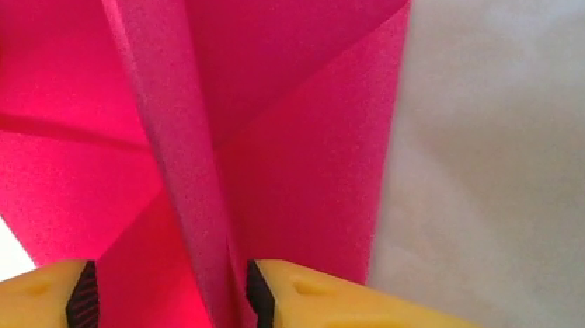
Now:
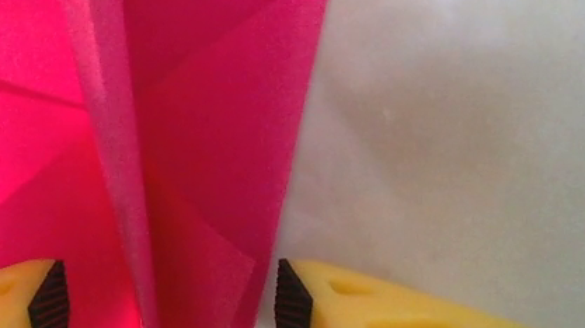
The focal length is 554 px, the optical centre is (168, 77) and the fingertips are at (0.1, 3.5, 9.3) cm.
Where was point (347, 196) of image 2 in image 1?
[441, 231]
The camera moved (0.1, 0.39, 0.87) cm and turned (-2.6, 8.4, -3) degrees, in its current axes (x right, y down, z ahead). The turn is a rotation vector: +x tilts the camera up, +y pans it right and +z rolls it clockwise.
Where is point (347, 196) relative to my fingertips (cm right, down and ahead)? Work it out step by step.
In image 1: (441, 231)
Lens distortion: small, but there's too little parallax to triangulate reliably
Depth ≈ 9.2 cm
Right of the camera = (x − centre x) × depth ÷ focal length = (347 − 168) × 9.2 ÷ 554 = 3.0 cm
Down from the camera = (y − centre y) × depth ÷ focal length = (196 − 77) × 9.2 ÷ 554 = 2.0 cm
Offset = (right, down, depth) − fingertips = (3.0, 2.0, 9.2) − (0.1, 3.5, 9.3) = (2.9, -1.5, -0.1) cm
Would the fingertips close on that exact spot? maybe
